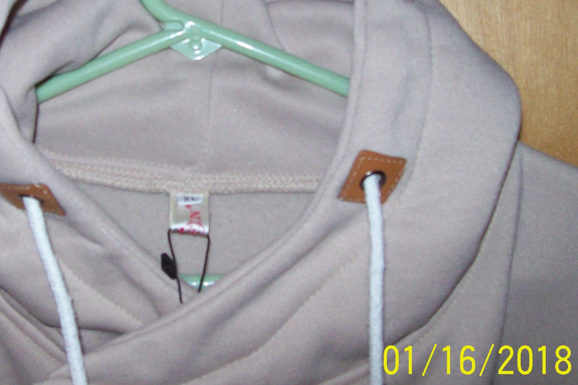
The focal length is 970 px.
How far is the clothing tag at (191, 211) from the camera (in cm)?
49.5
